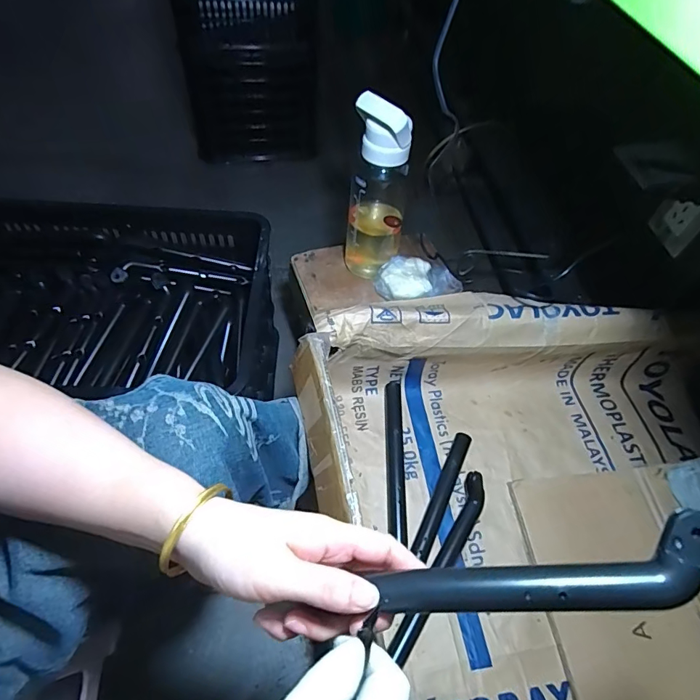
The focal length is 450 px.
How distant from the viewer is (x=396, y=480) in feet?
1.91

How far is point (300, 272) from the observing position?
0.78m

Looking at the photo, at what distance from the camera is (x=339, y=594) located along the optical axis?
25.0 cm

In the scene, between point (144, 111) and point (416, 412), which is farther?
point (144, 111)

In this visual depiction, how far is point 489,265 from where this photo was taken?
0.90 metres

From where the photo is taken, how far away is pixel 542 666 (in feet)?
1.62

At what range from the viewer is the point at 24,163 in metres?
1.17

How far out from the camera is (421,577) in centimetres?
26.0

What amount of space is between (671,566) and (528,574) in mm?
68

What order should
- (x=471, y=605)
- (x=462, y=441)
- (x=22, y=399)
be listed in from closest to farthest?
(x=471, y=605)
(x=22, y=399)
(x=462, y=441)

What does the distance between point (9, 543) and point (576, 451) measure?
63.6 centimetres

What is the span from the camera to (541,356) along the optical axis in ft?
2.07

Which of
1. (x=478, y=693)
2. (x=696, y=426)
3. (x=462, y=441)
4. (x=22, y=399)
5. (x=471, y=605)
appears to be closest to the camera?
(x=471, y=605)

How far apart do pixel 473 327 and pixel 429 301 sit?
0.07 meters

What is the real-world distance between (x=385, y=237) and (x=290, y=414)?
14.28 inches

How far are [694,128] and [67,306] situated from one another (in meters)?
0.84

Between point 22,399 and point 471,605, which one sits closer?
point 471,605

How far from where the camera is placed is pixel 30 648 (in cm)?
37.4

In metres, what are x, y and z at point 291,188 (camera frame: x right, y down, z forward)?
(-0.170, -0.470, 1.315)

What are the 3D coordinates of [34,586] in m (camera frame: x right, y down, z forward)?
(-0.237, 0.177, 0.339)

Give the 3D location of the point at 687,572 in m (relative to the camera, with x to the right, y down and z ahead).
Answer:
(0.167, 0.110, 0.223)

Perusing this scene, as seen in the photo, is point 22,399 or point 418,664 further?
point 418,664

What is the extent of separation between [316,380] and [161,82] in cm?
107.1
